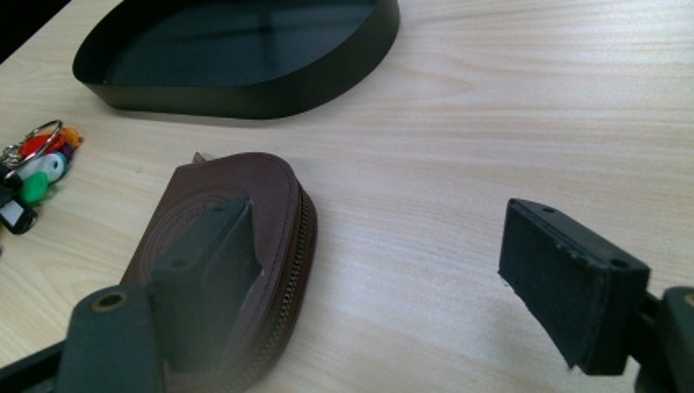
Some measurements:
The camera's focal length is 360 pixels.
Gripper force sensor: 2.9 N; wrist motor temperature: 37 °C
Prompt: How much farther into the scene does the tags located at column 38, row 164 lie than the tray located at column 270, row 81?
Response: About 6.3 centimeters.

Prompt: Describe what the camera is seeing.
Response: A gripper's two dark jaws are over a light wooden table, with a brown zipped case by the left jaw, a dark tray behind it and a colourful key ring to the left.

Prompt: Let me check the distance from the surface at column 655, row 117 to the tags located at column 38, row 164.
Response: About 37.8 centimeters.

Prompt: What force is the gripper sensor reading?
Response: The gripper force sensor reads 2.9 N.

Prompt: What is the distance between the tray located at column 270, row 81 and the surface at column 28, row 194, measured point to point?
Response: About 20.5 centimeters.

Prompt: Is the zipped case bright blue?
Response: No, the zipped case is dark brown.

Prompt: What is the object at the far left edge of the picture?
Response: A bunch of keys with colourful tags

